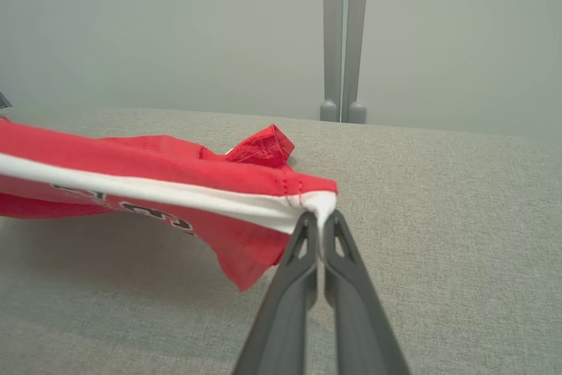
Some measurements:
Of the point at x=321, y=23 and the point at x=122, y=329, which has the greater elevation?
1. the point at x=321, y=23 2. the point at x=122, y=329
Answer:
1
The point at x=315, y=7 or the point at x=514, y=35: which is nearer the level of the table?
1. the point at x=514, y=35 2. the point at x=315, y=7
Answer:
1
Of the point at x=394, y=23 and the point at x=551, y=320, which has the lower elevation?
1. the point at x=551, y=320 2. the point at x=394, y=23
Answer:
1
